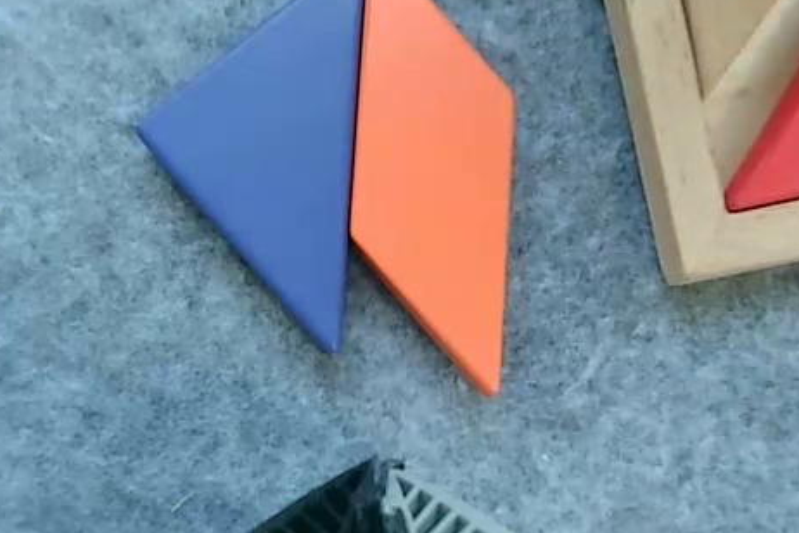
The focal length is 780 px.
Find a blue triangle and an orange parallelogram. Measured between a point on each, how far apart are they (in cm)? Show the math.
Blue triangle: at (274, 142), depth ≈ 12.0 cm
Orange parallelogram: at (434, 168), depth ≈ 12.2 cm
Offset across the image ≈ 2.5 cm
Depth offset = 12.2 - 12.0 = 0.2 cm
Total distance = sqrt(offset across the image^2 + depth offset^2) = sqrt(2.5^2 + 0.2^2) = 2.5 cm
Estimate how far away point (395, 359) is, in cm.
12.9
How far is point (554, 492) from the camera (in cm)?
13.1
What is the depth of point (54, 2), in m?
0.128
